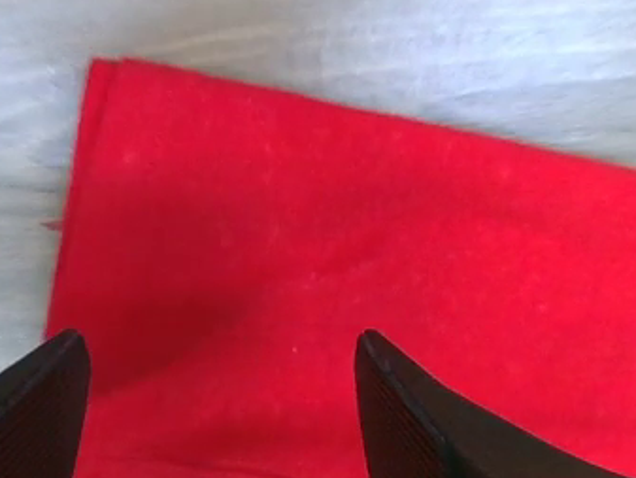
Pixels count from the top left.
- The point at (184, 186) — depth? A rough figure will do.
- The estimated depth of the point at (184, 186) from the camera is 177 millimetres.
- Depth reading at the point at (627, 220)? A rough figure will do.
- From where the picture was taken, the point at (627, 220) is about 202 millimetres away.
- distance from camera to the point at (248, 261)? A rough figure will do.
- The range from the camera to the point at (248, 261) is 185 millimetres.
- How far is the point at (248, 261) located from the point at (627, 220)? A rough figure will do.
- The distance of the point at (248, 261) from the point at (627, 220) is about 101 millimetres.
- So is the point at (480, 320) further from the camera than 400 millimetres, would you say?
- no
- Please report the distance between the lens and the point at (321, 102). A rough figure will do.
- The depth of the point at (321, 102) is 181 millimetres.
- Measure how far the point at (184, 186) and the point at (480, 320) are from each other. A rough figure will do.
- The point at (480, 320) lies at a distance from the point at (184, 186) of about 86 millimetres.
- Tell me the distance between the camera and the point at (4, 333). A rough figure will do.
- In camera coordinates, the point at (4, 333) has a depth of 179 millimetres.
